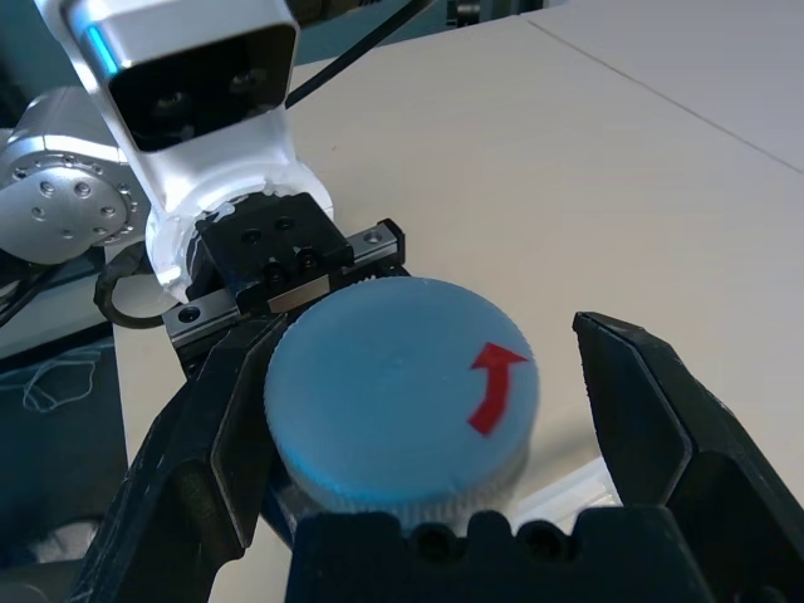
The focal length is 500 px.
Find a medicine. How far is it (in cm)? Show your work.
Position in the image: (403, 382)
Edges: (268, 374), (532, 425)
Apparent size = sqrt((532 - 268)^2 + (425 - 374)^2) = 269 px
True size: about 5.3 cm
Distance from the camera = focal length * true size / apparent size = 500 * 5.3 / 269 = 9.9 cm
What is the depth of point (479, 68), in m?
0.641
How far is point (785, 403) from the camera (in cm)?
30.1
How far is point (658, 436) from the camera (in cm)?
8.5
